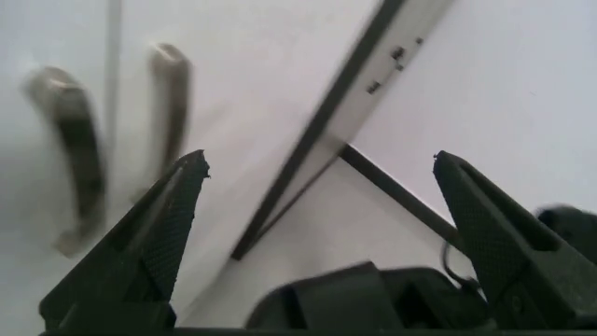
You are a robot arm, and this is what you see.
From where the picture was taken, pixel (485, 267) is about 92 mm away.
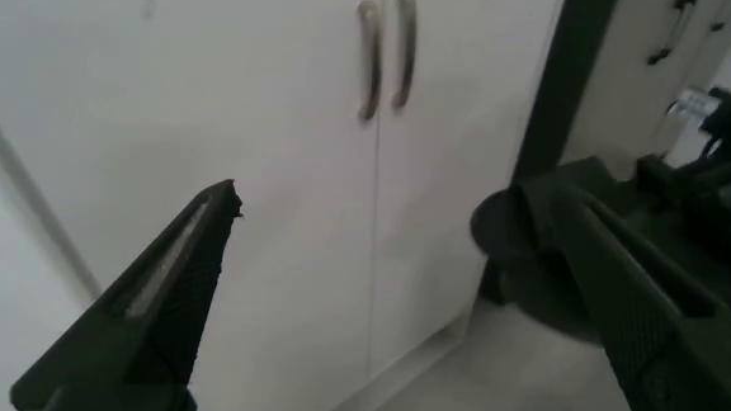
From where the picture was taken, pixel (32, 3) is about 148 mm away.
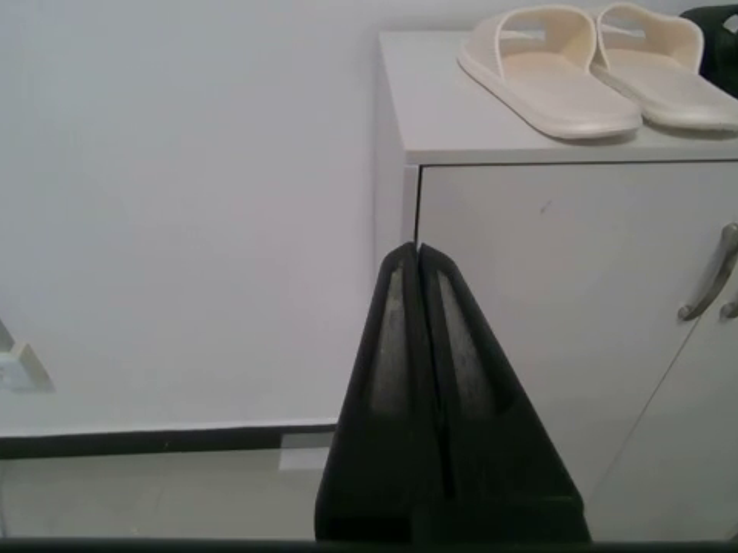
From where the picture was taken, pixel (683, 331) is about 382 mm away.
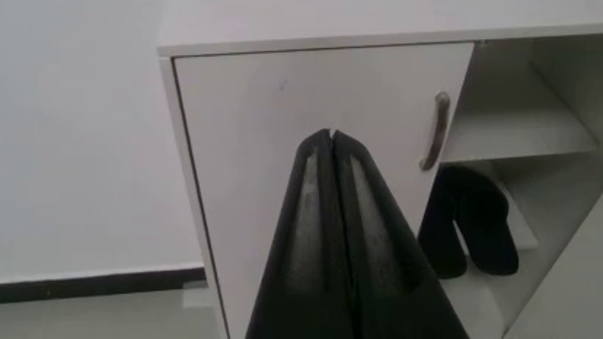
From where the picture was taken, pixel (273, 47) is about 323 mm away.
